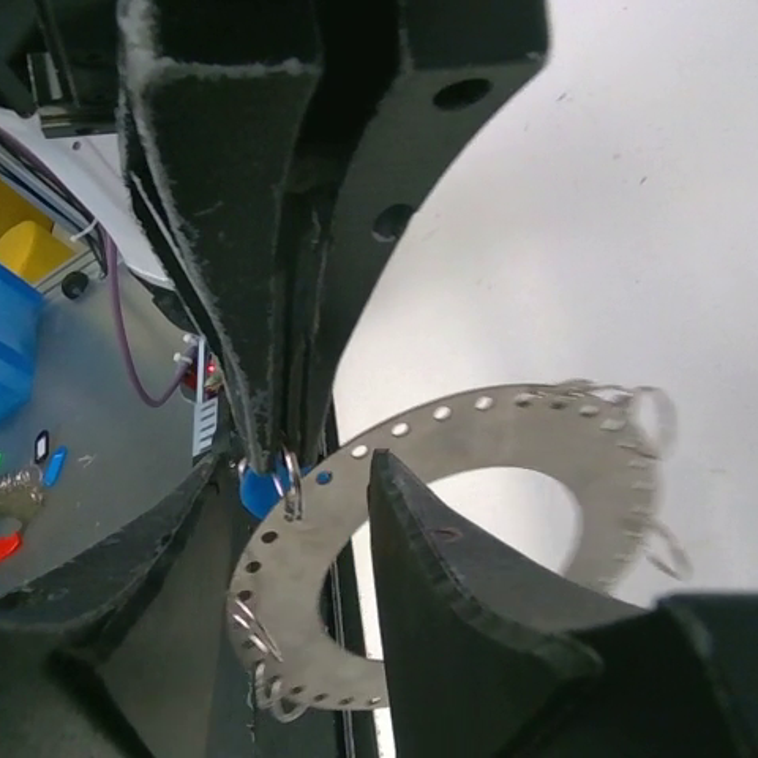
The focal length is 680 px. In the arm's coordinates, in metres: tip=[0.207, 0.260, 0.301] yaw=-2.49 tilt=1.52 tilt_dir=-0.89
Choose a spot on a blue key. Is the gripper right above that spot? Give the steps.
Blue key: pixel (258, 490)
Going straight down, the gripper lands at: (621, 697)
Error right in the picture ≈ -0.026 m
Error up in the picture ≈ 0.009 m
Picture right, in the arm's axes = (cos(yaw), sin(yaw)) = (cos(-2.49), sin(-2.49)) = (-0.795, -0.606)
Picture up, in the arm's axes = (-sin(yaw), cos(yaw)) = (0.606, -0.795)
Move = error right * picture right + error up * picture up = -0.026 * (-0.795, -0.606) + 0.009 * (0.606, -0.795) = (0.026, 0.009) m
New position = tip + move = (0.207, 0.260) + (0.026, 0.009) = (0.233, 0.269) m
Length of the move = sqrt(0.026^2 + 0.009^2) = 0.028 m
Lined up (within 0.02 m)? 0.028 >= 0.02, so no
